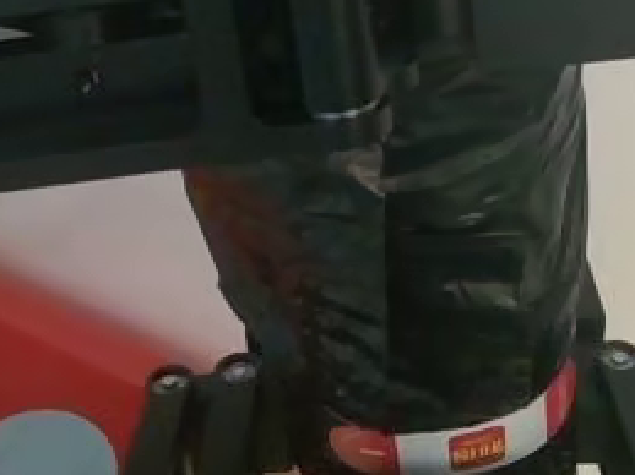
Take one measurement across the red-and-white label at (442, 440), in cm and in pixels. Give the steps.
Real size ≈ 3.4 cm
Opposite edges: (346, 469), (572, 402)
Size in pixels = √((572 - 346)² + (469 - 402)²) = 236 px
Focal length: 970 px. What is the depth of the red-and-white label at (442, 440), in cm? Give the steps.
Distance = focal length × real size / size in pixels = 970 × 3.4 / 236 = 14.0 cm
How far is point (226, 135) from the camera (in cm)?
8.5
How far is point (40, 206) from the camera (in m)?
0.388
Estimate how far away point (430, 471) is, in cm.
13.5
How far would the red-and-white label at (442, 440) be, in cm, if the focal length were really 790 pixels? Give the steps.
Distance = focal length × real size / size in pixels = 790 × 3.4 / 236 = 11.4 cm
